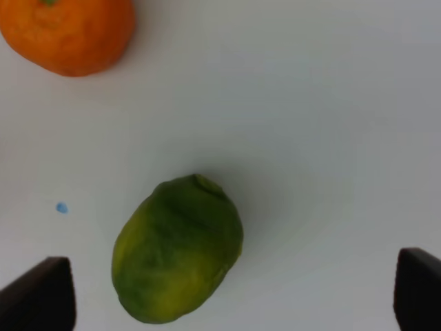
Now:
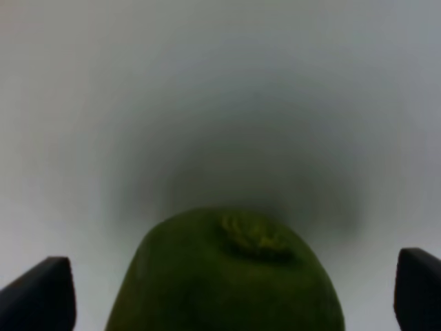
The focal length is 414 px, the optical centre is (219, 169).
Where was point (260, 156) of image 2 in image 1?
[214, 167]
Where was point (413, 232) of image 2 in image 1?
[291, 230]
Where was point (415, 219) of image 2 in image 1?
[293, 222]
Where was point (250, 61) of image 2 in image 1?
[218, 118]
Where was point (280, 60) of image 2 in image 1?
[232, 120]
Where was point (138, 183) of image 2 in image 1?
[147, 168]
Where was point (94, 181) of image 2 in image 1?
[124, 162]
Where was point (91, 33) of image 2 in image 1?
[146, 90]
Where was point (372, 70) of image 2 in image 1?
[276, 134]
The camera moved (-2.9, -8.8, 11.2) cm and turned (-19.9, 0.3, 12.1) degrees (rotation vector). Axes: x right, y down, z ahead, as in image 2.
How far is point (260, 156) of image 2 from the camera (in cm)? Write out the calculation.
Same point in image 1: (214, 167)
Lens distortion: small
Corrected for the turn = (214, 167) rotated by (19.9, -0.3, -12.1) degrees = (195, 19)
Parallax in y = 19 − 156 = -137 px
Pixels from centre = 19 − 169 = -150 px
Depth = (focal length × move down − pixels from centre × move ahead) ÷ parallax = (414 × (-8.8) − (-150) × 11.2) ÷ (-137) = (-3643.2 − (-1680)) ÷ (-137) = -1963.2 ÷ (-137) = 14.3 cm
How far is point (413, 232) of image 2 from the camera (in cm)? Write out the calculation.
Same point in image 1: (291, 230)
Lens distortion: small
Corrected for the turn = (291, 230) rotated by (19.9, -0.3, -12.1) degrees = (286, 69)
Parallax in y = 69 − 232 = -163 px
Pixels from centre = 69 − 169 = -100 px
Depth = (focal length × move down − pixels from centre × move ahead) ÷ parallax = (414 × (-8.8) − (-100) × 11.2) ÷ (-163) = (-3643.2 − (-1120)) ÷ (-163) = -2523.2 ÷ (-163) = 15.5 cm
